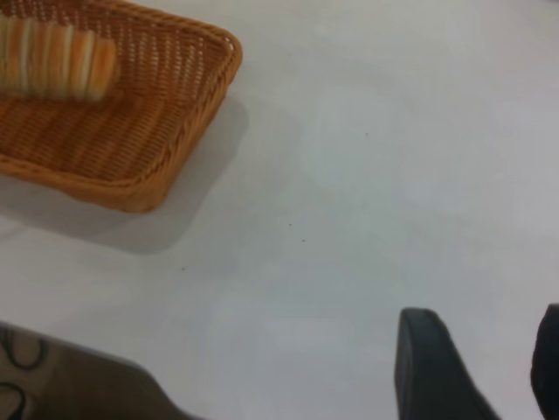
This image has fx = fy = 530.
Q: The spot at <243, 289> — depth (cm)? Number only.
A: 44.5
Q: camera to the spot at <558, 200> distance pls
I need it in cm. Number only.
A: 50.0
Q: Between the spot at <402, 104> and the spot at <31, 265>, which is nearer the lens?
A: spot at <31, 265>
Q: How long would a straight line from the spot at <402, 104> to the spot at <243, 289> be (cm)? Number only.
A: 26.3
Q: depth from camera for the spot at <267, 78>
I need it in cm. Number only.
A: 56.9
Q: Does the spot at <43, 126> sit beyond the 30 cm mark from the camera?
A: yes
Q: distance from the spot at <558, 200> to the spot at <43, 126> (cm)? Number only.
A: 49.0
